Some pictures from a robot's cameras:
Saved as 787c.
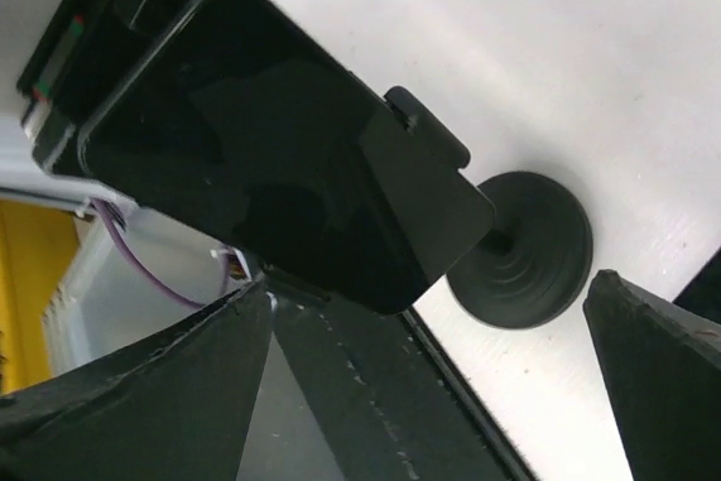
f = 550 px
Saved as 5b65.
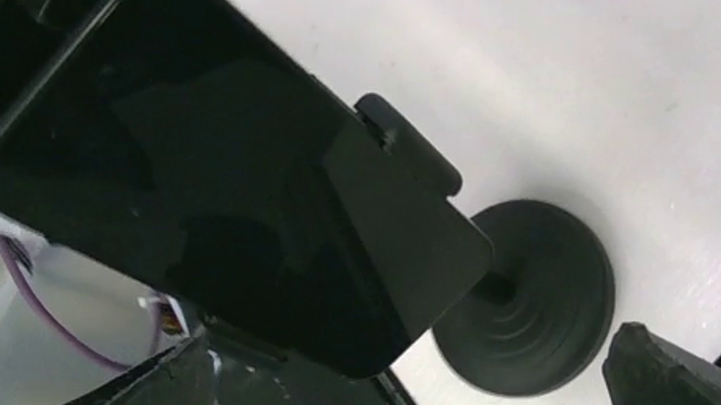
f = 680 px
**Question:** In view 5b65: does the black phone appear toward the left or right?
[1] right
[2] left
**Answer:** [2] left

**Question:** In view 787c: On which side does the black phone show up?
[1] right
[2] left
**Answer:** [2] left

